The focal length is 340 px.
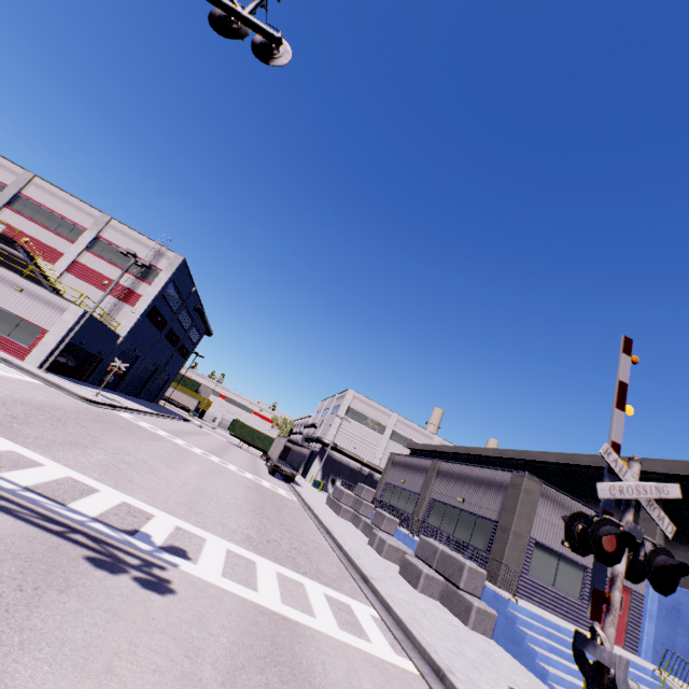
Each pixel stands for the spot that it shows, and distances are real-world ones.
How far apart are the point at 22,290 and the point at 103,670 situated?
30076mm

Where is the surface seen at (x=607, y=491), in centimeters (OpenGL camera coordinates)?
(464, -259, -608)

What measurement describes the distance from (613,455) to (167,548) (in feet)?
29.2

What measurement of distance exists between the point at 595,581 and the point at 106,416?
2290 cm

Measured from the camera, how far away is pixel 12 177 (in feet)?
111

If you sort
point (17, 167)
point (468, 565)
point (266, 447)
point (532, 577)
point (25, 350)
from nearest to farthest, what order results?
point (468, 565)
point (532, 577)
point (25, 350)
point (17, 167)
point (266, 447)

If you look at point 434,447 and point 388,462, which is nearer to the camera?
point 388,462

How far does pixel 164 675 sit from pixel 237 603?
8.57 ft

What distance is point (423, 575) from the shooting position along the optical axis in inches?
544

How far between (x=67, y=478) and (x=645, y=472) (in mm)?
25834

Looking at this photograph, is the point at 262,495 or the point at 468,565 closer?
the point at 468,565

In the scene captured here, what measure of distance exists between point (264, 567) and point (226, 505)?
5.15m

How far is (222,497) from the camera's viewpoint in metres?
14.1

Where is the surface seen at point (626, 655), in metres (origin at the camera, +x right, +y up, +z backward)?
(11.05, -12.19, -13.52)

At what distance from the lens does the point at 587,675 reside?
571cm

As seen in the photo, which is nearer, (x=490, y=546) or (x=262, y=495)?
(x=490, y=546)

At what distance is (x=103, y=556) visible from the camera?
224 inches

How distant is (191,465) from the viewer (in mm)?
17844

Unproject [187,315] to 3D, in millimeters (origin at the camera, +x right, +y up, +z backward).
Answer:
(-21385, 3895, -47031)

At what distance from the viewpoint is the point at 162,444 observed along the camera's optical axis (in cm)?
2003

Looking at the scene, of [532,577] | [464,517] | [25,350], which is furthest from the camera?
[25,350]

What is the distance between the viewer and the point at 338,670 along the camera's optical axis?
19.1 ft

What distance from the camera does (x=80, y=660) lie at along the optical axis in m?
3.59
